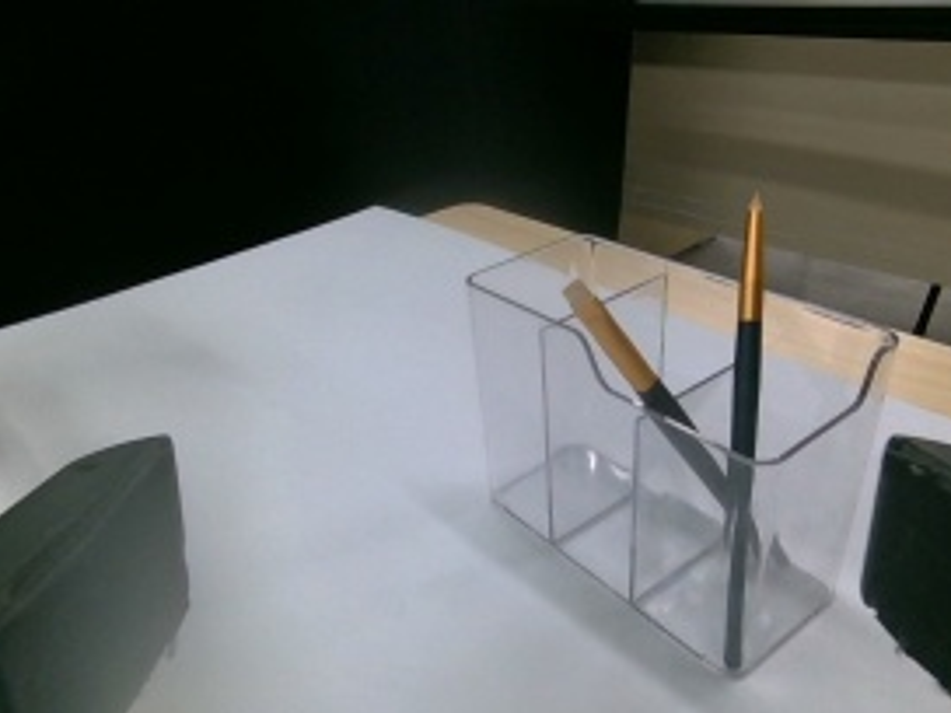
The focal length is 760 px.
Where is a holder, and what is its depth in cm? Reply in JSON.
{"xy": [701, 529], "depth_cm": 21.6}
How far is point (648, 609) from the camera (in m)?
0.254
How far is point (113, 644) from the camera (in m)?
0.073
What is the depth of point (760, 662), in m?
0.238
